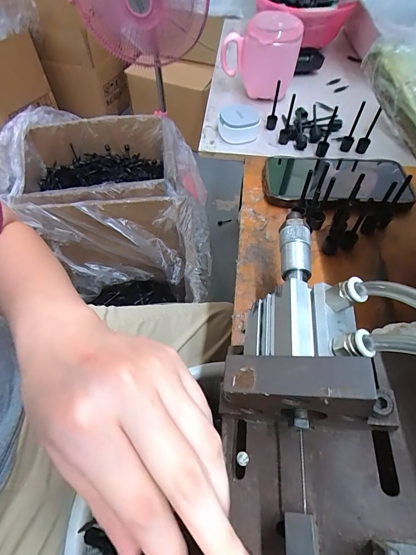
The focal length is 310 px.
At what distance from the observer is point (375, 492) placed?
171 millimetres

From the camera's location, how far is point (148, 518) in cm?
11.9

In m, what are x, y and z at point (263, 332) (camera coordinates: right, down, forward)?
(0.037, 0.036, 0.207)

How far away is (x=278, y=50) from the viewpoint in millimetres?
420

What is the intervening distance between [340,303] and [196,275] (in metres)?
0.452

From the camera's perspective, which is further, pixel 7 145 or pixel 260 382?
pixel 7 145

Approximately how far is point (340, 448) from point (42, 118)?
1124 mm

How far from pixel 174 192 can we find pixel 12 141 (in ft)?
1.427

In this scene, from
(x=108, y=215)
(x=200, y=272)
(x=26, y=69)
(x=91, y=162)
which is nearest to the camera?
(x=200, y=272)

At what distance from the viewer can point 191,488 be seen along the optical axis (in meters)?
0.121

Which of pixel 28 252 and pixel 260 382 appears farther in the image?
pixel 28 252

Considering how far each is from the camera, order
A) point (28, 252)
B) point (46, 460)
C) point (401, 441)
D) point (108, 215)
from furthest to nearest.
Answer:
point (108, 215), point (46, 460), point (28, 252), point (401, 441)

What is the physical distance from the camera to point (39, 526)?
0.996ft

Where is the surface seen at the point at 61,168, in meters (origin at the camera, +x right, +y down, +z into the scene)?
(-0.492, -0.364, 1.047)

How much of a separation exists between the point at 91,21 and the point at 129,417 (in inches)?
42.76

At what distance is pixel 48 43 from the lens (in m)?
1.520

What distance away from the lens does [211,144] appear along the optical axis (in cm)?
43.0

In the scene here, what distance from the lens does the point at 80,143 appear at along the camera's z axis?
3.243 ft

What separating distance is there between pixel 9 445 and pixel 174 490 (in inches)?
9.93

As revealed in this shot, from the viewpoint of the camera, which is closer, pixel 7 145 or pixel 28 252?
pixel 28 252

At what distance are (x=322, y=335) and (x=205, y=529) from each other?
0.106 m

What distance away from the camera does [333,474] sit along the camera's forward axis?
181mm

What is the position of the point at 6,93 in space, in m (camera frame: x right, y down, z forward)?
(-0.993, -0.909, 1.541)
